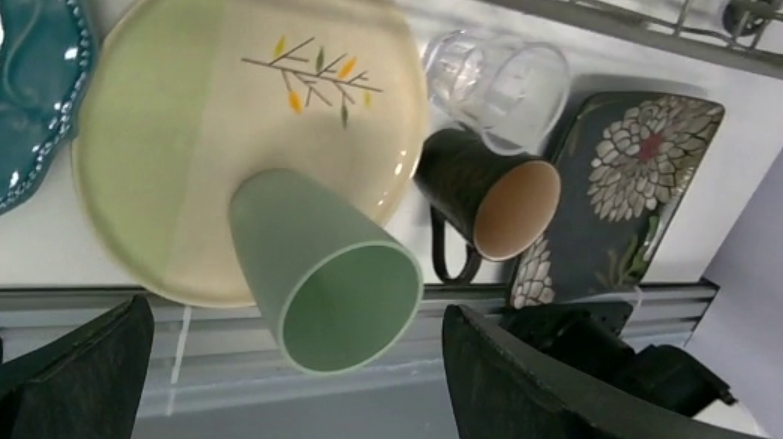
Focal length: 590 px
[request] Which edge of the image, left or right, should be trimmed inward to remove the pale green cup at pixel (336,285) while keeping the mug at pixel (498,201)?
1: right
2: left
[reply] 2
[request] Rotate this picture by 180°. Which side is the pale green cup at pixel (336,285) on relative to the mug at pixel (498,201), left or right?
1: right
2: left
[reply] 1
[request] With image rows numbered from the top starting at zero, is the row number of the mug at pixel (498,201) larger than that of the pale green cup at pixel (336,285)?
1: yes
2: no
[reply] 2
